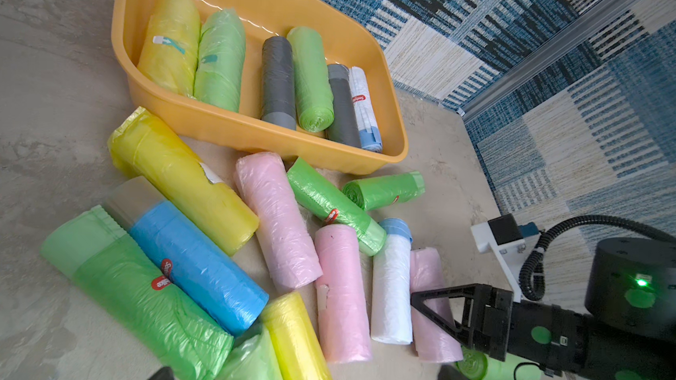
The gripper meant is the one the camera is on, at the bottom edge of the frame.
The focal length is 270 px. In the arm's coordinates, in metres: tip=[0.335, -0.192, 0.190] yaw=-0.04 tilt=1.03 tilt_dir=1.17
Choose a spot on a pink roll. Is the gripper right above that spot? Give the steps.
Pink roll: at (428, 278)
Where the gripper would land: (221, 371)
Offset right in the picture ≈ 0.247 m
Offset up in the picture ≈ 0.097 m
Picture right, in the arm's axes = (cos(yaw), sin(yaw)) = (cos(-0.04), sin(-0.04)) = (0.999, -0.040)
Picture up, in the arm's axes = (-sin(yaw), cos(yaw)) = (0.040, 0.999)
Move = offset right × picture right + offset up × picture up = 0.247 × (0.999, -0.040) + 0.097 × (0.040, 0.999) = (0.251, 0.087) m
Goal = tip + move = (0.335, -0.192) + (0.251, 0.087) = (0.586, -0.105) m
Distance to move = √(0.251² + 0.087²) = 0.266 m
Lined up (within 0.02 m)? 0.266 ≥ 0.02, so no
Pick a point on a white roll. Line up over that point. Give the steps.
White roll: at (391, 291)
Where the gripper would land: (221, 371)
Offset right in the picture ≈ 0.188 m
Offset up in the picture ≈ 0.076 m
Picture right, in the arm's axes = (cos(yaw), sin(yaw)) = (cos(-0.04), sin(-0.04)) = (0.999, -0.040)
Picture up, in the arm's axes = (-sin(yaw), cos(yaw)) = (0.040, 0.999)
Move = offset right × picture right + offset up × picture up = 0.188 × (0.999, -0.040) + 0.076 × (0.040, 0.999) = (0.191, 0.068) m
Goal = tip + move = (0.335, -0.192) + (0.191, 0.068) = (0.526, -0.124) m
Distance to move = √(0.191² + 0.068²) = 0.203 m
Lined up before moving (within 0.02 m)? 0.203 ≥ 0.02, so no
